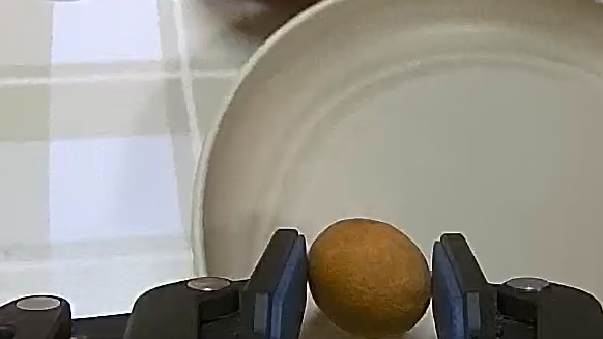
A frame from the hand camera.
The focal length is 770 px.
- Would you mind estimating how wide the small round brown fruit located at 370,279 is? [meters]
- Maybe 0.025m.
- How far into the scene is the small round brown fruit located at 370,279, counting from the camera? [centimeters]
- 14.1cm or so.
